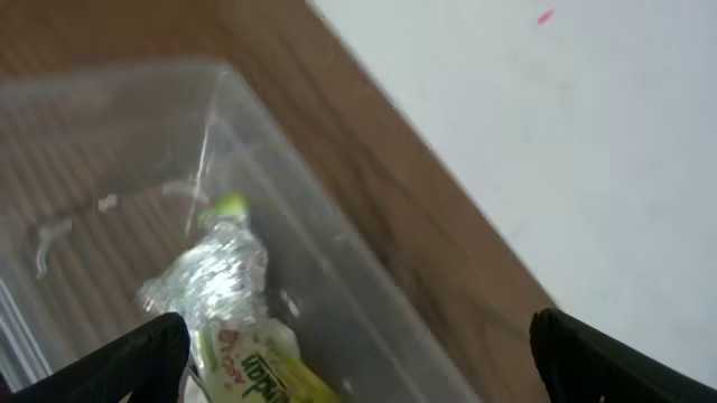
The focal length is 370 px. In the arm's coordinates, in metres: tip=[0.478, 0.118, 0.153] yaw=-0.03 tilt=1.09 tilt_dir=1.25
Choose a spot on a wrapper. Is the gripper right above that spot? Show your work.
Wrapper: pixel (230, 319)
Spot straight below the gripper: (235, 380)
Error right in the image ≈ -0.009 m
Error up in the image ≈ 0.032 m
Image right, in the arm's axes = (cos(yaw), sin(yaw)) = (cos(-0.03), sin(-0.03)) = (1.000, -0.030)
Image up, in the arm's axes = (-sin(yaw), cos(yaw)) = (0.030, 1.000)
Move = error right × image right + error up × image up = -0.009 × (1.000, -0.030) + 0.032 × (0.030, 1.000) = (-0.008, 0.032) m
Target = tip + move = (0.478, 0.118) + (-0.008, 0.032) = (0.470, 0.150) m
Length of the move = √((-0.008)² + 0.032²) = 0.033 m
Lined up (within 0.02 m)? 0.033 ≥ 0.02, so no
